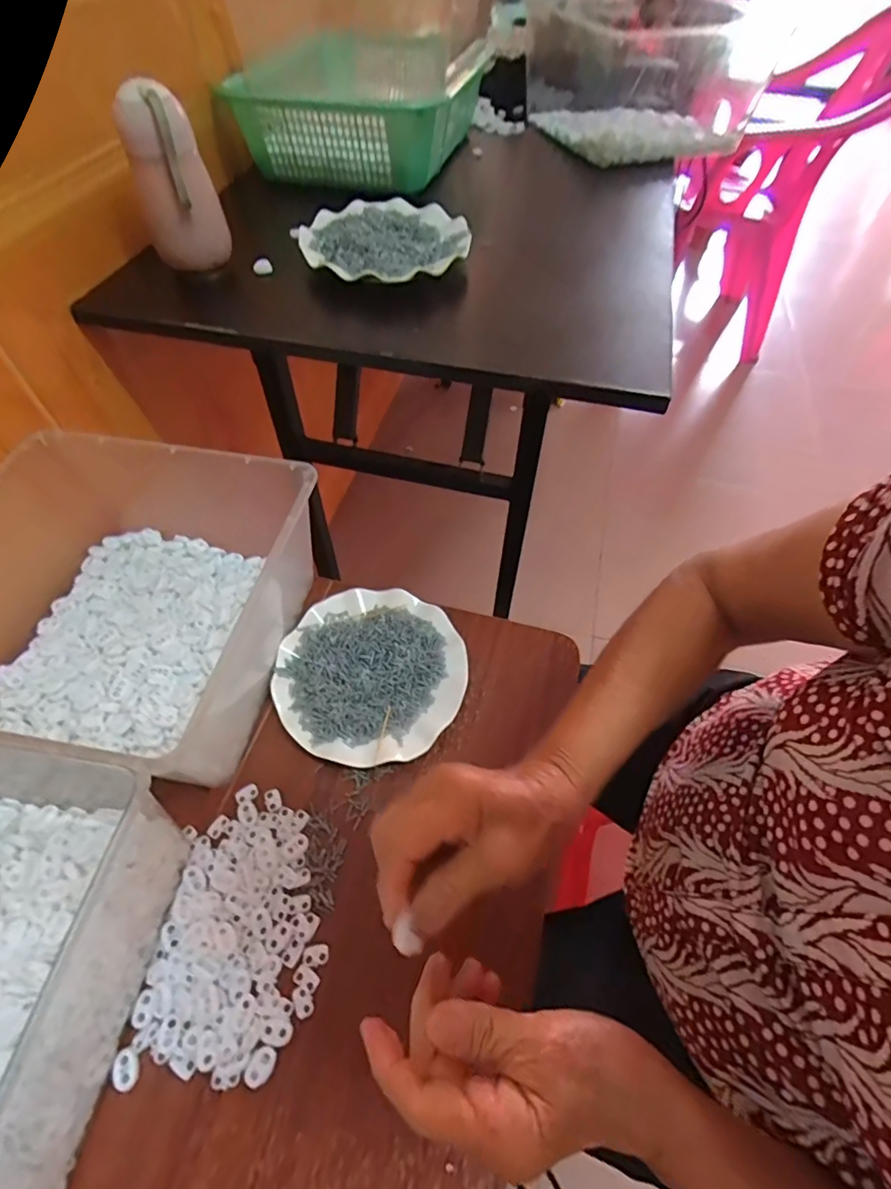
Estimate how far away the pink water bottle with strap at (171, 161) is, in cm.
51.6
